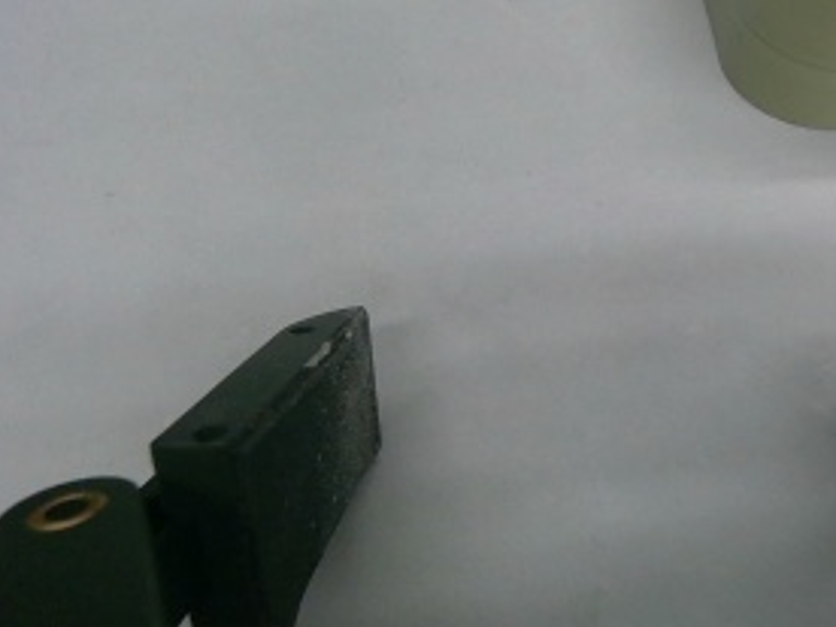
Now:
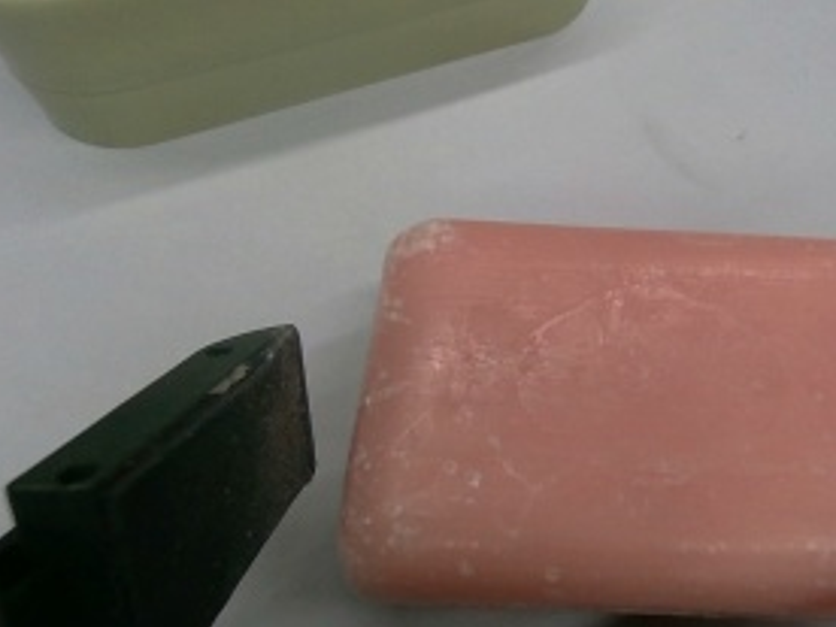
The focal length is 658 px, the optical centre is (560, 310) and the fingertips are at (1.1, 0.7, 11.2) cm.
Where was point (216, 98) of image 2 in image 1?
out of view
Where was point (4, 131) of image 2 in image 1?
[691, 88]
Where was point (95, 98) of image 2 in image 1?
out of view
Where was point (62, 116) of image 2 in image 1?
[760, 86]
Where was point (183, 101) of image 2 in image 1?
out of view
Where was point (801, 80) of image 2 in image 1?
out of view
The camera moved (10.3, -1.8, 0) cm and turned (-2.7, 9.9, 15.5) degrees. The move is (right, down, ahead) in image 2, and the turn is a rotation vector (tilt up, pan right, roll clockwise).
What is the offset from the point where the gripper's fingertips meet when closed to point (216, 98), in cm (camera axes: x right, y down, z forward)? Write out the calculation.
Same point in image 1: out of view, so can't triangulate
Depth by eye ≈ 13.1 cm
Right of the camera = (x − centre x) × depth / focal length = (216 − 560) × 13.1 / 658 = -6.8 cm
Down from the camera = (y − centre y) × depth / focal length = (98 − 310) × 13.1 / 658 = -4.2 cm
Offset = (right, down, depth) − fingertips = (-6.8, -4.2, 13.1) − (1.1, 0.7, 11.2) = (-7.9, -4.9, 1.9) cm
Would closing now pinch that exact spot? no
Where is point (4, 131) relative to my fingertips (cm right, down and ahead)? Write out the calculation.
Same point in image 1: (691, 88)
Lens distortion: small
With the camera's turn undone = (691, 88) rotated by (2.7, -9.9, -15.5) degrees = (510, 44)
Disparity in x = 510 − 4 = 506 px
Pixels from centre = 510 − 560 = -50 px
Depth = (focal length × move right − pixels from centre × move ahead) / disparity = (658 × 10.3 − (-50) × 0) / 506 = (6777.4 − 0) / 506 = 6777.4 / 506 = 13.4 cm
Right of the camera ≈ -11.5 cm
Down from the camera ≈ -3.7 cm
Offset = (right, down, depth) − fingertips = (-11.5, -3.7, 13.4) − (1.1, 0.7, 11.2) = (-12.6, -4.4, 2.2) cm
Would closing now pinch that exact spot? no
